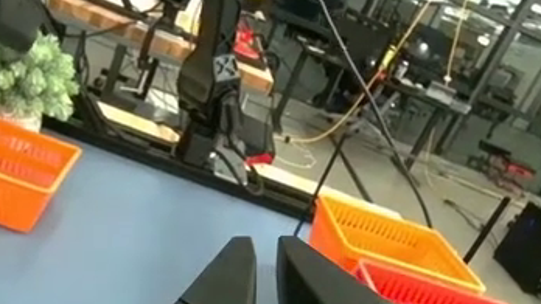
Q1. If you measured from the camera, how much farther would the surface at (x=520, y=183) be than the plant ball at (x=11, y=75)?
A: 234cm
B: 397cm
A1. B

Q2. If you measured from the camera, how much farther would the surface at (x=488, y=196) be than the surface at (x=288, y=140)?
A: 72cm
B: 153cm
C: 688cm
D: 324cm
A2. A

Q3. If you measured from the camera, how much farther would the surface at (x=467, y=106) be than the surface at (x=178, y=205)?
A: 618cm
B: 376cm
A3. B

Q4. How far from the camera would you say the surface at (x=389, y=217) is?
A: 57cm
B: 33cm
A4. A

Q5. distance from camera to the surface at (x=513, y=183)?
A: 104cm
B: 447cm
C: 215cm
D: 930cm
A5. B

